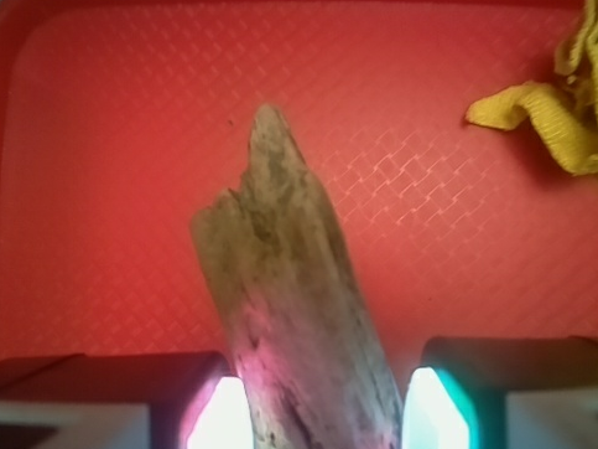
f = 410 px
1. the depth at the spot at 55,146? [m] Number only.
0.203
2. What's the spatial distance between the spot at 43,208 and the spot at 91,287? [m] Number only.
0.047
3. Compute the depth of the spot at 91,287 in camera coordinates. [m] Number only.
0.198
4. Are the camera and the spot at 181,246 separated by more than 0.08 metres? Answer yes or no.
Yes.
5. What's the length of the vector from the spot at 181,246 to the spot at 144,315? [m] Number only.
0.038
